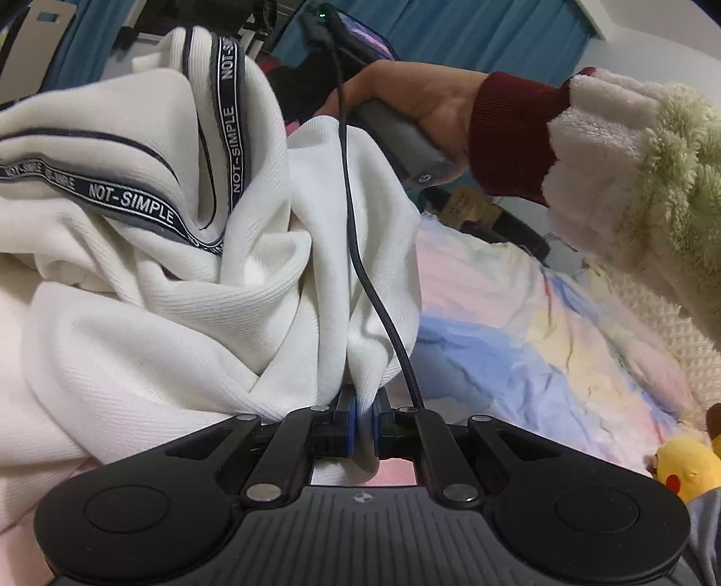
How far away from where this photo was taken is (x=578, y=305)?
1003 millimetres

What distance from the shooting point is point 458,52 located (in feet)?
4.677

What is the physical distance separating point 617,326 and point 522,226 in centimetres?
102.8

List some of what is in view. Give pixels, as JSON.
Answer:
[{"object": "yellow plush toy", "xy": [685, 464]}, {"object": "white ribbed garment", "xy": [149, 289]}, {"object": "black cable", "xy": [354, 252]}]

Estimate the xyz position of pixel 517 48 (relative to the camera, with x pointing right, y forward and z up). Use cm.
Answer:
(93.2, 143.7, 163.3)

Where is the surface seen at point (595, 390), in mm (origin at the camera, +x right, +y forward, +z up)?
(489, 589, -164)

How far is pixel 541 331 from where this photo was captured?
638 mm

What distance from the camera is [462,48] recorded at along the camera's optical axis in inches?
55.63

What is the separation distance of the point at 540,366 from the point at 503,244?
0.690 metres

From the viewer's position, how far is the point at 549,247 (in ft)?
5.508

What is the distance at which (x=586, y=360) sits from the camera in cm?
66.6

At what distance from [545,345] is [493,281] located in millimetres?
193

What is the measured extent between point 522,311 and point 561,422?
1.038ft

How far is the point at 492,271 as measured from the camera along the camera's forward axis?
2.487 ft

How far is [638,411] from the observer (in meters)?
0.622
